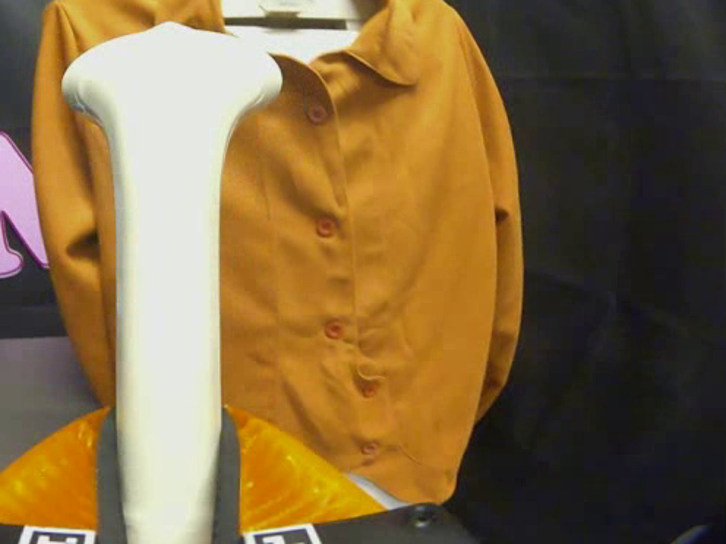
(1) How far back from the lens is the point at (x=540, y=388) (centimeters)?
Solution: Maybe 88.8 centimeters.
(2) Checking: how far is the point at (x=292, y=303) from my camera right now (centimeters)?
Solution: Around 39.1 centimeters.
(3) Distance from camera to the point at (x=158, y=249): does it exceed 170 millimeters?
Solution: No
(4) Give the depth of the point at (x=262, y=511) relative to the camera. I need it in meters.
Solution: 0.089 meters.
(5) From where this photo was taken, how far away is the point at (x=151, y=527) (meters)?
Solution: Its depth is about 0.098 meters.
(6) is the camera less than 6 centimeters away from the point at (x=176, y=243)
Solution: No
